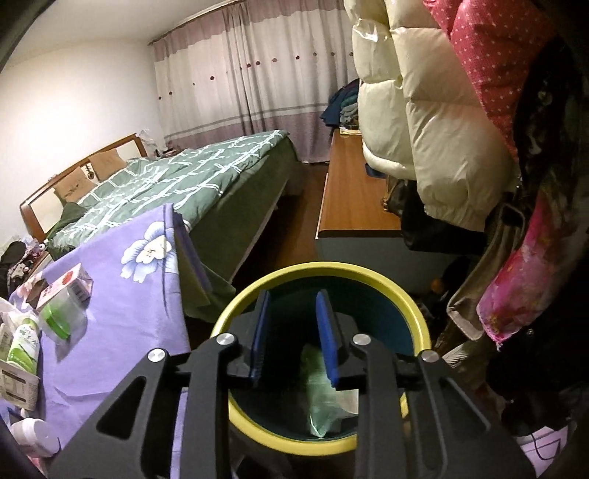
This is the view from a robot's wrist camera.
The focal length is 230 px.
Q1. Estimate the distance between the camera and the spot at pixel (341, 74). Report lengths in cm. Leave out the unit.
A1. 217.2

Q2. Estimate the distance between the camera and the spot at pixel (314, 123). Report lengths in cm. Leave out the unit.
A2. 251.0

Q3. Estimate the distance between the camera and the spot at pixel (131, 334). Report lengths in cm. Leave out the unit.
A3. 18.0

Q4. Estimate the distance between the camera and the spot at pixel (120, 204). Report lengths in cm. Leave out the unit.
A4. 110.6

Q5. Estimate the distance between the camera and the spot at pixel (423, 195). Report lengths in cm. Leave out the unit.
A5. 20.7

